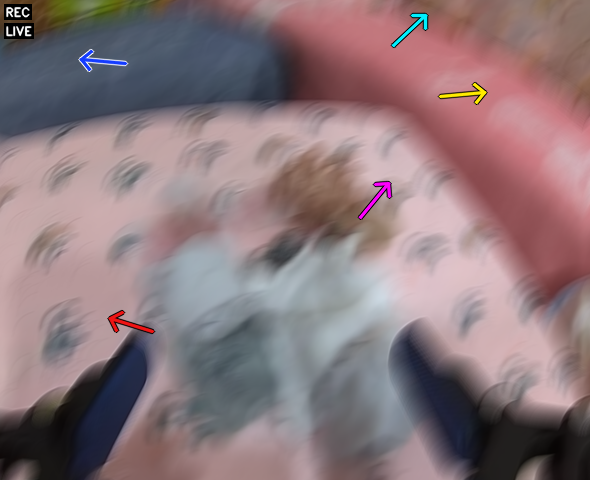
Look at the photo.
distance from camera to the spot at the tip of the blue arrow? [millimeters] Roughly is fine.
457
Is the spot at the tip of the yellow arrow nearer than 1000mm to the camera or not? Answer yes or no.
yes
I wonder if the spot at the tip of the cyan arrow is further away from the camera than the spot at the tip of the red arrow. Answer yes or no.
yes
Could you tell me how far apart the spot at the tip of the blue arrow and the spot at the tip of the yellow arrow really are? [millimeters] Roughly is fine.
704
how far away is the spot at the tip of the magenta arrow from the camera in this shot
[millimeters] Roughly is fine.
331
